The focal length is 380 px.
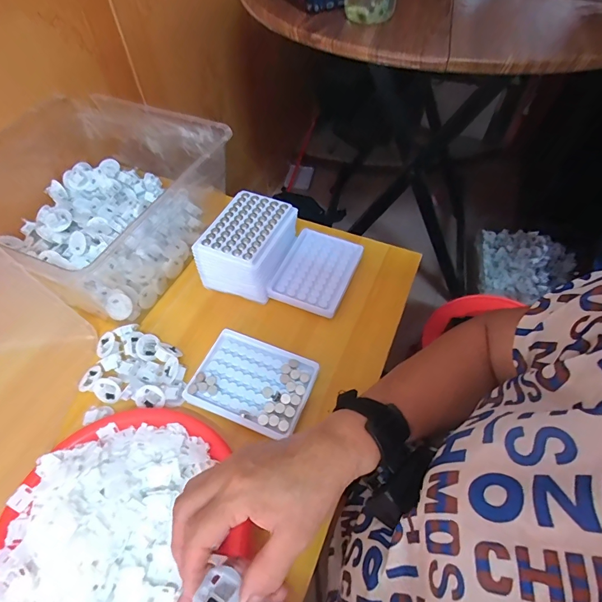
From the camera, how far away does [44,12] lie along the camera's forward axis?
1.707 feet

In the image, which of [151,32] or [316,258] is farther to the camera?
[151,32]

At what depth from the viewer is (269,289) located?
1.657ft

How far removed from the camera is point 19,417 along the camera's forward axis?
1.496 feet

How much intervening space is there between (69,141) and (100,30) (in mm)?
180

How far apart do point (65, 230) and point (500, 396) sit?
56.9cm

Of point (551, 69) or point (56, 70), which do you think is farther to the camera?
point (56, 70)

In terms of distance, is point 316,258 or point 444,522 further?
point 316,258

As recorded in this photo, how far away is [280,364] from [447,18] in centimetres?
51.1

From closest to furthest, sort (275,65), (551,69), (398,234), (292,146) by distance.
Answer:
(551,69), (275,65), (398,234), (292,146)

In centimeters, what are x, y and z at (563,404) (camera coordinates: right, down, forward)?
(15.2, 6.0, 21.8)

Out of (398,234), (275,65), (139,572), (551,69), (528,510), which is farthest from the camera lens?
(398,234)

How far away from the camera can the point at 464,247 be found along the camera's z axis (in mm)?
1181

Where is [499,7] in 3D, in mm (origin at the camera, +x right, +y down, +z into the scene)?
(308, -455, 583)

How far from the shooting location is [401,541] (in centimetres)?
25.8

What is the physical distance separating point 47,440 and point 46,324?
0.448 feet

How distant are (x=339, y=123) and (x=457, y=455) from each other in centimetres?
129.0

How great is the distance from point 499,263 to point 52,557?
43.99 inches

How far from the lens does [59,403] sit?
47.3 cm

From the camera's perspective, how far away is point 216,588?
0.853 ft

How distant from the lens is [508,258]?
105.8 centimetres

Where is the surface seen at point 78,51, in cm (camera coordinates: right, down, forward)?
(-34.0, -38.1, 57.3)

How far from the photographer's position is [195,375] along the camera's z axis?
1.427 ft
